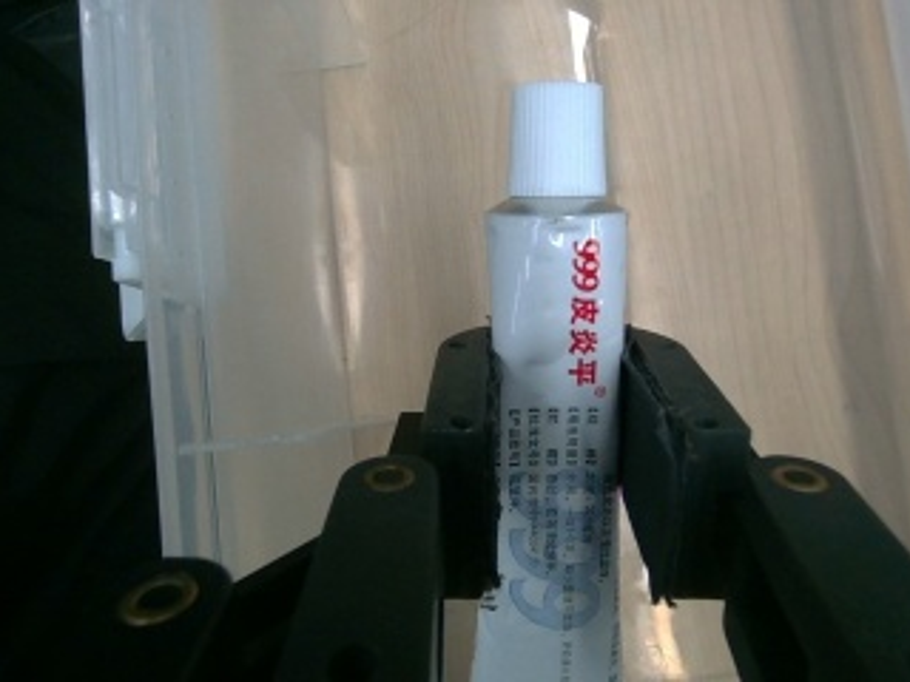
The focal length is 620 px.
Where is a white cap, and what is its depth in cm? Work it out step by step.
Position in the image: (555, 137)
Endpoints: (558, 80), (558, 197)
Size in pixels = 197 - 80 = 117 px
Real size: about 1.6 cm
Distance from the camera = focal length * real size / size in pixels = 620 * 1.6 / 117 = 8.5 cm
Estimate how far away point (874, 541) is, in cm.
6.1
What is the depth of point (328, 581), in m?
0.057
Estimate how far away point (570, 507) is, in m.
0.091
